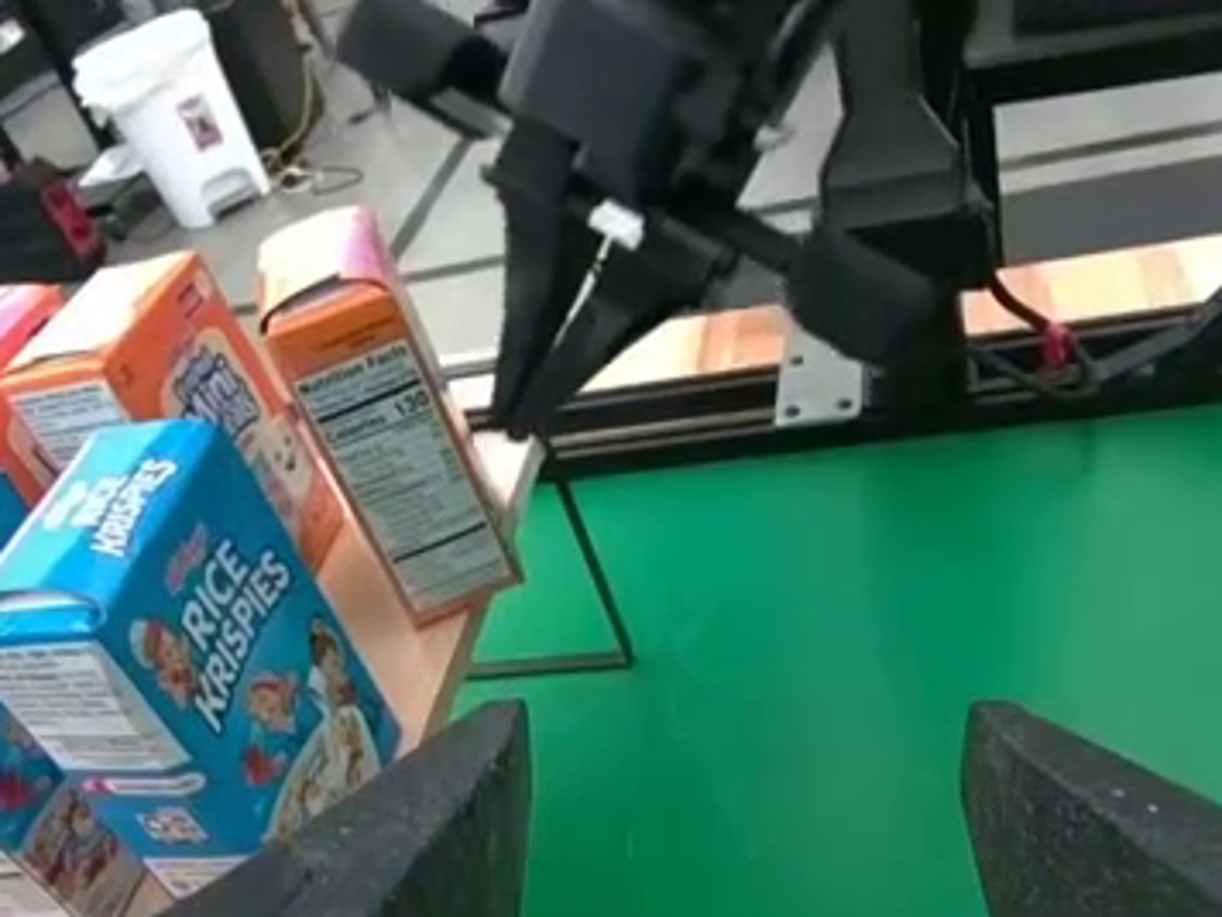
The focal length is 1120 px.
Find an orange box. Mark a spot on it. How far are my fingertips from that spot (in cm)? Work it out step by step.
Where the fingertips would meet: pixel (751, 747), depth ~ 11.0 cm
Orange box: pixel (338, 324), depth ~ 32.2 cm
Forward = object depth - fingertip depth = 32.2 - 11.0 = 21.2 cm
Right of the fingertips ~ -10.0 cm
Down from the fingertips ~ -8.5 cm
Distance = sqrt(forward**2 + right**2 + down**2) = sqrt(21.2**2 + (-10.0)**2 + (-8.5)**2) = 24.9 cm
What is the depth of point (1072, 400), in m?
0.606
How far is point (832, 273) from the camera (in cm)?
30.0
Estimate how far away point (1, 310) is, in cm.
38.6
